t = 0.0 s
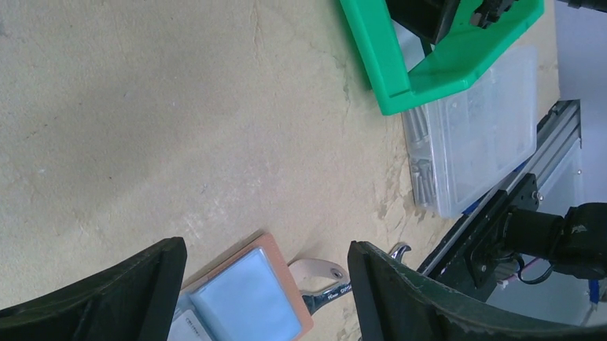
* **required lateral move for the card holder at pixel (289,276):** right
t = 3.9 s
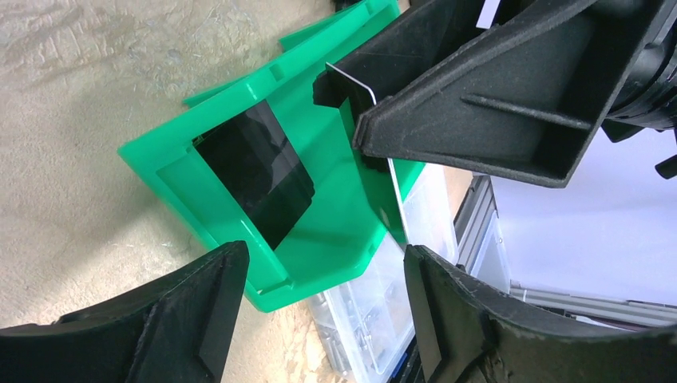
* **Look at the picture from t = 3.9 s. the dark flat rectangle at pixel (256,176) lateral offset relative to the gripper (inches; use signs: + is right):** -1.9
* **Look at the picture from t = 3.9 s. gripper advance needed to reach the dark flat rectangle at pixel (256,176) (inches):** 3.0
